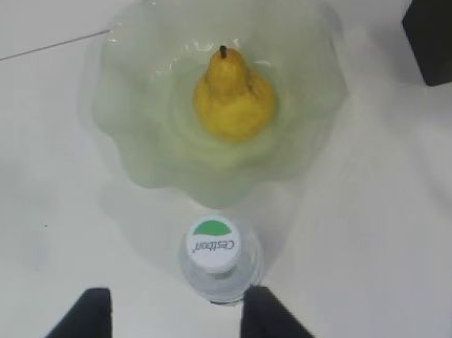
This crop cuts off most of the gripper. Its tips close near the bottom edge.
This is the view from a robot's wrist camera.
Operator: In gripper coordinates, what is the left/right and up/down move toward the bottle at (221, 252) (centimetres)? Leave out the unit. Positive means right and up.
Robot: 3, -6
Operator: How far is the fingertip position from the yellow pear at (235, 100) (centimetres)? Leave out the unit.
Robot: 33
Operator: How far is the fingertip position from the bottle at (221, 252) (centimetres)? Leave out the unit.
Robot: 17
